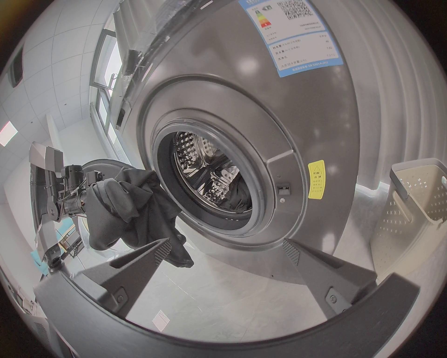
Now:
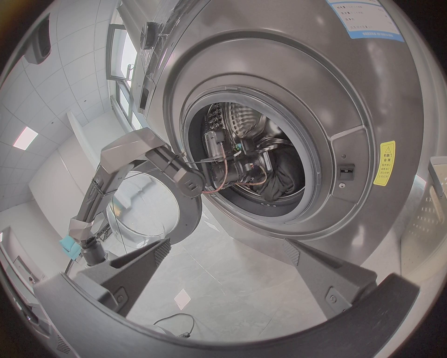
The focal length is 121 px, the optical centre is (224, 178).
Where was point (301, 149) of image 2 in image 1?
[243, 171]
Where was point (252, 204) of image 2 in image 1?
[216, 219]
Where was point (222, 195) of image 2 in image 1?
[189, 211]
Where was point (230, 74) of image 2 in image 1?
[188, 108]
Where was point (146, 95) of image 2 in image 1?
[123, 114]
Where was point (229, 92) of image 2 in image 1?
[187, 124]
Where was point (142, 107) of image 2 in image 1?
[119, 124]
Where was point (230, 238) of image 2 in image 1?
[202, 253]
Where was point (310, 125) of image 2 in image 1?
[248, 153]
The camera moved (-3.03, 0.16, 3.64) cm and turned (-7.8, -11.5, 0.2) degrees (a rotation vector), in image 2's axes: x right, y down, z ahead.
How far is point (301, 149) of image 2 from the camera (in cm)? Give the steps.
In image 1: (243, 171)
Lens distortion: too large to triangulate
Depth ≈ 13.0 cm
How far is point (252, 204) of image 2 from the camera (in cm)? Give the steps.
In image 1: (216, 219)
Lens distortion: small
Corrected for the turn = (216, 219) rotated by (7.8, 11.5, -0.2) degrees = (240, 201)
Shift in x = 240 − 252 = -12 px
Pixels from centre = 240 − 224 = 16 px
Depth = (focal length × move right − pixels from centre × move ahead) / shift = (121 × (-3.03) − 16 × 3.64) / (-12) = (-366.63 − 58.24) / (-12) = -424.87 / (-12) = 35.4 cm
